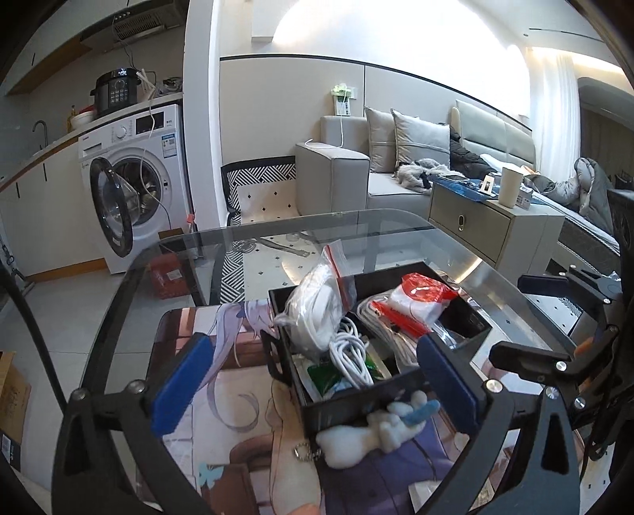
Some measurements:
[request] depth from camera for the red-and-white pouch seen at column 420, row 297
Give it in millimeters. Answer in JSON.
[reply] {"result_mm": 206}
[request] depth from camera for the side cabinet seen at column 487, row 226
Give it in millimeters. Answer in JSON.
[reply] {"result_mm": 682}
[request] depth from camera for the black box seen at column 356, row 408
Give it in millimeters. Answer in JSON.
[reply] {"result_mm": 151}
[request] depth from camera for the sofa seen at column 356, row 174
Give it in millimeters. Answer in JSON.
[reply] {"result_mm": 1002}
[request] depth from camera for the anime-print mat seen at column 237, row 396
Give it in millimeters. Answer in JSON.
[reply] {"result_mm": 197}
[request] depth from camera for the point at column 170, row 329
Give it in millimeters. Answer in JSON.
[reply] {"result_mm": 262}
